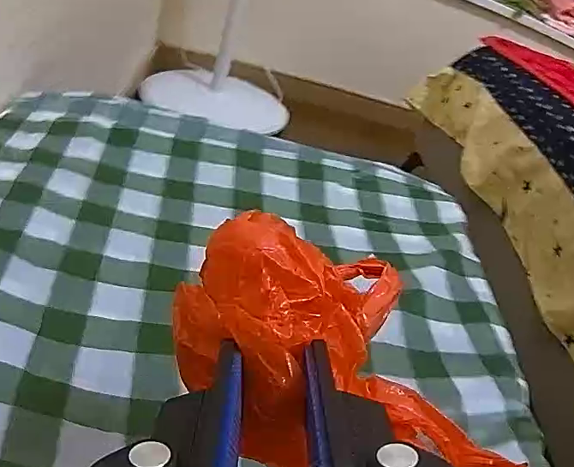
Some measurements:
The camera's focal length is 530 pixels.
Please tell me the depth of the crumpled orange plastic bag at (276, 299) as seen from the camera. A rough figure will do.
Answer: The camera is 5 inches from the crumpled orange plastic bag at (276, 299).
Is it the green-and-white checked cloth at (2, 316) or point (499, 411) that's closer to the camera?
Answer: Closer: the green-and-white checked cloth at (2, 316)
Camera distance of point (110, 172)? A rough figure will do.
Answer: The camera is 17 inches from point (110, 172).
Which is further into the scene, point (521, 308) or point (397, 34)?
Answer: Point (397, 34) is farther.
What's the camera's distance to point (560, 242)? A rough figure will do.
Answer: About 26 inches.
How far off is point (560, 242) from the crumpled orange plastic bag at (276, 299)? A rough figure will do.
Answer: Just about 26 inches.
